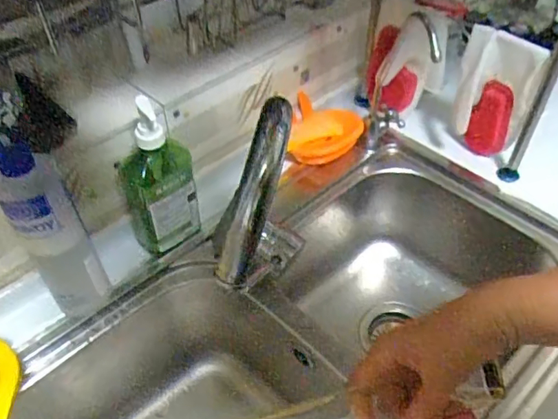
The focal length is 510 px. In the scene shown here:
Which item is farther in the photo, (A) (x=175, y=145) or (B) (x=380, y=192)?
(B) (x=380, y=192)

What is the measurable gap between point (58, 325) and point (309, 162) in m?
0.41

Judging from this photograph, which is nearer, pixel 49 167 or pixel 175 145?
pixel 49 167

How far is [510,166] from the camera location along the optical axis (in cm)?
74.8

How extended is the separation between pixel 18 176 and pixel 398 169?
532 mm

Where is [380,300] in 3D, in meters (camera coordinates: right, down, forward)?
(0.166, 0.150, 0.841)

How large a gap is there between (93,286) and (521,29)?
88.8 cm

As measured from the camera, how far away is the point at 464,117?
2.398ft

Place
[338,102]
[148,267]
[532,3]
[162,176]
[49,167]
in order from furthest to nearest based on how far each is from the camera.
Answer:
[532,3] → [338,102] → [148,267] → [162,176] → [49,167]

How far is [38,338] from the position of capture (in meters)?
0.56

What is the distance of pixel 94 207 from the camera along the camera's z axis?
612 mm

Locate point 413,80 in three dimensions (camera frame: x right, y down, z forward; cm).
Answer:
(20.6, -19.6, 80.3)

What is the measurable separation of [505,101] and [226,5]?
39.5 centimetres

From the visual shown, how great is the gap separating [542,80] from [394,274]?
371 millimetres

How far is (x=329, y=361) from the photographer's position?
22.41 inches

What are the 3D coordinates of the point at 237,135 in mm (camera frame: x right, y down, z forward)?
(-61, -107, 753)

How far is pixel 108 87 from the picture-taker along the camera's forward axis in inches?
25.44

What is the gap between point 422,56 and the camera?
80.0 cm

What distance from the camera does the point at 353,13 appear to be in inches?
31.47

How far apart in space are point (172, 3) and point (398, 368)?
0.54m

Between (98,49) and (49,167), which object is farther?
(98,49)

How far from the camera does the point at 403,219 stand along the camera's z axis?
874mm

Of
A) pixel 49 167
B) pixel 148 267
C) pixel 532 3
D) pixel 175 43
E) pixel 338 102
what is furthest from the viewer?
pixel 532 3
